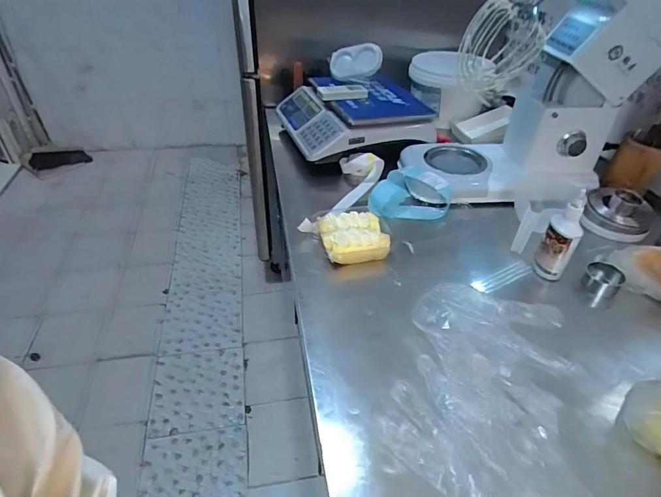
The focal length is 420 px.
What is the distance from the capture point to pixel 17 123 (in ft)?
7.081

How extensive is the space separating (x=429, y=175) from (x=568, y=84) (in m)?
0.305

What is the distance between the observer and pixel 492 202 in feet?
2.864

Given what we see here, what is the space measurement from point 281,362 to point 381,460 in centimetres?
101.1

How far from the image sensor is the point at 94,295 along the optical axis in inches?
65.20

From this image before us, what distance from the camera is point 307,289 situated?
26.80 inches

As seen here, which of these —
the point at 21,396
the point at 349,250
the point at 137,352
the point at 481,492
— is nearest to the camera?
the point at 21,396

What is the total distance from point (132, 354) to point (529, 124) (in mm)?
1406

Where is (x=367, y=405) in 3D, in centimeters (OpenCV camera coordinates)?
(4.5, 19.3, 51.5)

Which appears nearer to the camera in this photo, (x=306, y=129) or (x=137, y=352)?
(x=306, y=129)

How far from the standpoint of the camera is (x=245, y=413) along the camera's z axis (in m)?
1.321

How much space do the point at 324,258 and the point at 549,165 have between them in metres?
0.535

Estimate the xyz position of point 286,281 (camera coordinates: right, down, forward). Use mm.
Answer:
(-181, 136, 1718)

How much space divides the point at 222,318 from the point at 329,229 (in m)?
0.992

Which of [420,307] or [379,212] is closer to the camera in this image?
[420,307]

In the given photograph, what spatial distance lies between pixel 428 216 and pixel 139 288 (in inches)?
51.29

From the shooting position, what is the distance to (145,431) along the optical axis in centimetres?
126.2

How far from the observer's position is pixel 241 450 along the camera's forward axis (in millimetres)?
1241

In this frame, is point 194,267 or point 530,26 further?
point 194,267

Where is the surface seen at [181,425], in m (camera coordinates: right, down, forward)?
(-0.460, 0.545, 1.289)

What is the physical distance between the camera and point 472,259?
2.404ft

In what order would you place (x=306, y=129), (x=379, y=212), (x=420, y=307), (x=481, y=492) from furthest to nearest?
(x=306, y=129), (x=379, y=212), (x=420, y=307), (x=481, y=492)

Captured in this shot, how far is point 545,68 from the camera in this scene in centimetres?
81.2
